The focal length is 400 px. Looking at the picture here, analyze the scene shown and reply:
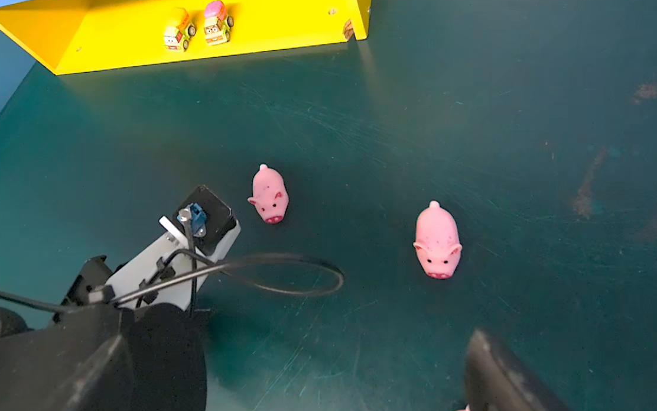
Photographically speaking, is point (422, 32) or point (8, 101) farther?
point (8, 101)

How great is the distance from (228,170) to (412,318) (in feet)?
0.744

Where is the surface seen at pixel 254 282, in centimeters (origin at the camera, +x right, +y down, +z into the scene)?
(-6.8, 6.1, 36.6)

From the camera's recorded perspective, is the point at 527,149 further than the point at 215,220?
Yes

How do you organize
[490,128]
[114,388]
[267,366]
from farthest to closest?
[490,128] > [267,366] > [114,388]

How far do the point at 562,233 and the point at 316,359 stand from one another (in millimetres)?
205

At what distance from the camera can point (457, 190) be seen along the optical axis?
0.353 meters

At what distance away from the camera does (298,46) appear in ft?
1.510

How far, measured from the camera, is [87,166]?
48.2 cm

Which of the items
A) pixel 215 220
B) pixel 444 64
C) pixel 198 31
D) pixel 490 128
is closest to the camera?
pixel 215 220

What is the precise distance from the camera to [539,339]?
30.3cm

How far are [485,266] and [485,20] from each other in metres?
0.236

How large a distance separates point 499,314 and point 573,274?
0.187 ft

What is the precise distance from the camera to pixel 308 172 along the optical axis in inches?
15.58

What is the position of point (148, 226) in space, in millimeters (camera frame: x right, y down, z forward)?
(-198, 19, 423)

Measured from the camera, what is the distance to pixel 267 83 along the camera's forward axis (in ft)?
1.491

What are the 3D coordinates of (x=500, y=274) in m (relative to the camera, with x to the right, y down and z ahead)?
(0.125, 0.044, 0.323)

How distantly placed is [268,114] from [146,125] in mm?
175

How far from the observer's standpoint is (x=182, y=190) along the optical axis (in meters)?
0.429

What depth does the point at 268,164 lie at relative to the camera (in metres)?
0.411

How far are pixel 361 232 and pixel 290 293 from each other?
0.078 m

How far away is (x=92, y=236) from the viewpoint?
438 millimetres

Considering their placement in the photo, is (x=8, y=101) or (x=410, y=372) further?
(x=8, y=101)
